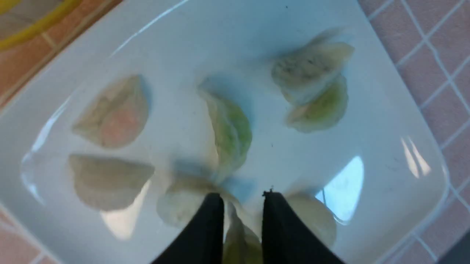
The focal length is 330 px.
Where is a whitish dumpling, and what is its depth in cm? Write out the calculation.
Pixel: (110, 125)
Opposite edges: (92, 142), (143, 91)
Size in the image = √((143 − 92)² + (142 − 91)²) = 72 px
Actual size ≈ 4.0 cm
Depth = focal length × actual size / size in the image = 330 × 4.0 / 72 = 18.3 cm
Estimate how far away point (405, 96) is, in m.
0.229
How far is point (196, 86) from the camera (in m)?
0.196
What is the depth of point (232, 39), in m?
0.196
